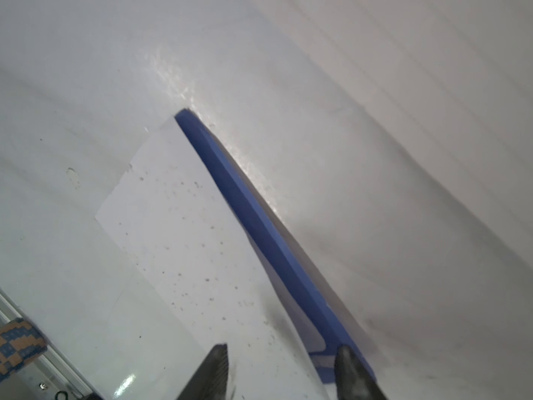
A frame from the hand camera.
To center on the white envelope located at (x=168, y=219), the arm must translate left.
In the gripper's forward direction, the gap from the tips to the white envelope located at (x=168, y=219) measures 0.042 meters.
Aligning the fingers with the white envelope located at (x=168, y=219), as seen in the wrist camera, takes a vertical move of 0.035 meters up.
